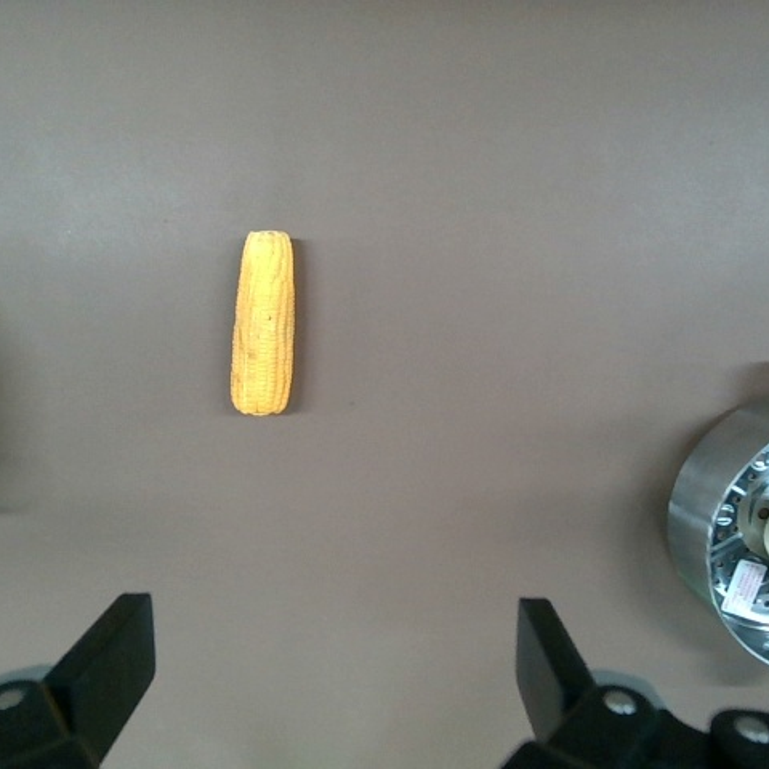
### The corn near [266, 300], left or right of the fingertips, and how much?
left 3.1 inches

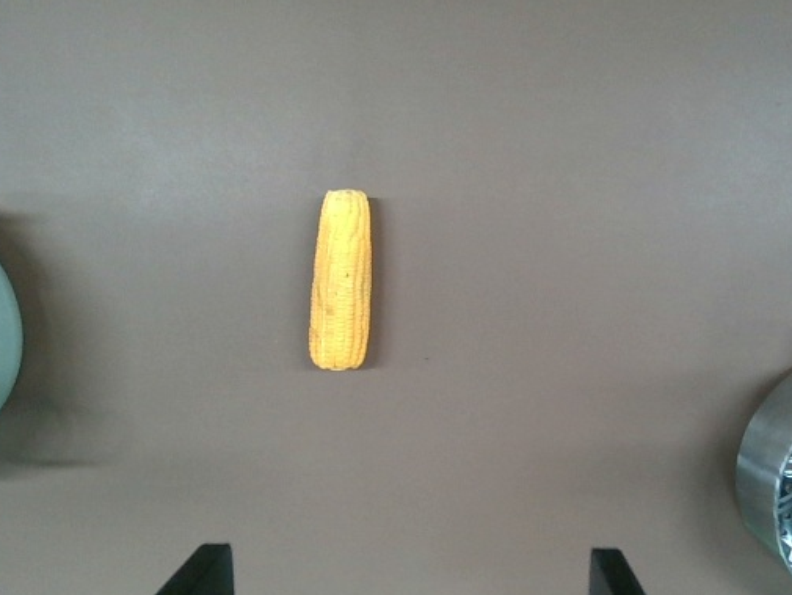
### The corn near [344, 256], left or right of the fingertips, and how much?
left 3.2 inches

